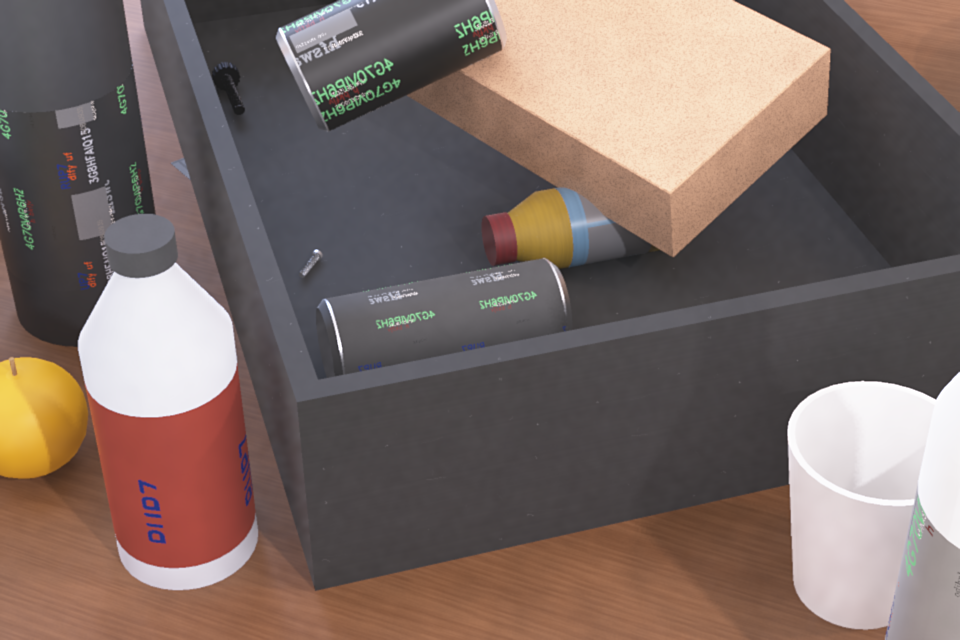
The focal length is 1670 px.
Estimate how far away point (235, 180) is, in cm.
87.2
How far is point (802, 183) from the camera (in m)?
1.079
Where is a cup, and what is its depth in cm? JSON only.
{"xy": [842, 524], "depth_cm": 73.6}
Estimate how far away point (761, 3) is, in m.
1.115
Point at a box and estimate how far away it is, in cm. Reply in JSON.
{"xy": [641, 103], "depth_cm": 95.7}
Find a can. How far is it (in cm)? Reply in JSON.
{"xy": [384, 51], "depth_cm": 94.8}
